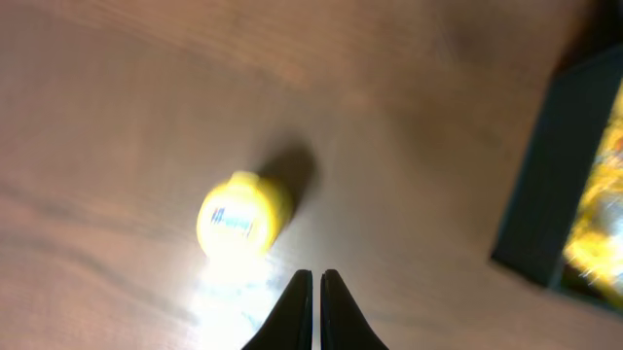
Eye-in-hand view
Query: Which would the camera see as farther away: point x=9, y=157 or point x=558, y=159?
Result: point x=9, y=157
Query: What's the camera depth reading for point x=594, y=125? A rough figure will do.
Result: approximately 226 millimeters
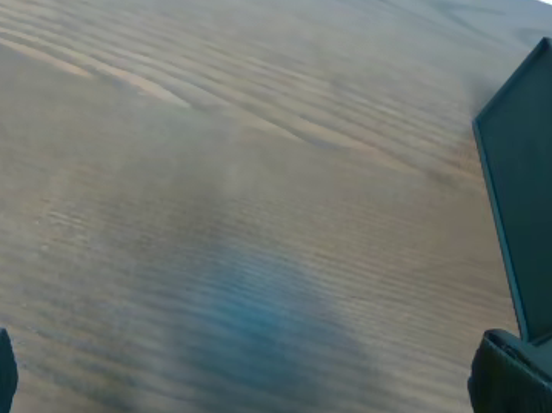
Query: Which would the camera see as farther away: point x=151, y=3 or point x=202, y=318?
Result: point x=151, y=3
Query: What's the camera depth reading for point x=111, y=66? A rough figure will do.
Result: approximately 307 millimeters
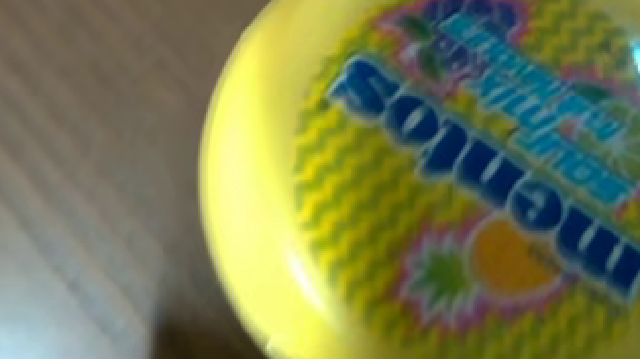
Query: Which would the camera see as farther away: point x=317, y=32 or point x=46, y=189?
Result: point x=46, y=189
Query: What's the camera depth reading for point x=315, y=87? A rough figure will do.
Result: approximately 61 millimeters
